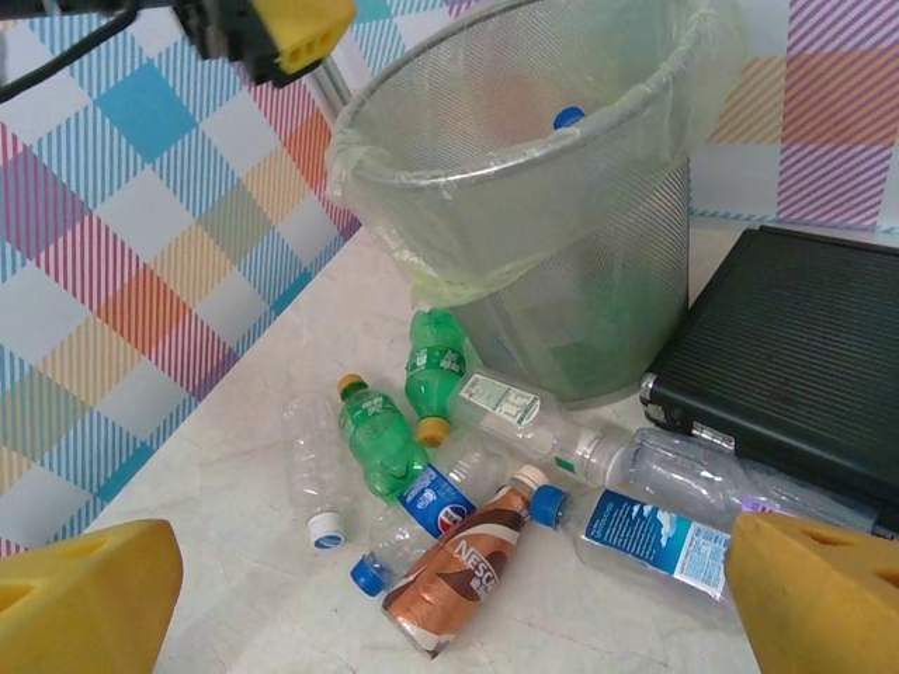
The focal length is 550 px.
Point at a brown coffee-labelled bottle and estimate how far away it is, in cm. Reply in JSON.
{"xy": [457, 576], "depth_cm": 40.0}
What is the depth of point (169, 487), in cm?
66.1
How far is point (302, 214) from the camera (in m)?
0.87
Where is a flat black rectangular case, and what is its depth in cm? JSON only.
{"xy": [801, 365], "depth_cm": 39.6}
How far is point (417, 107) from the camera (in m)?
0.49
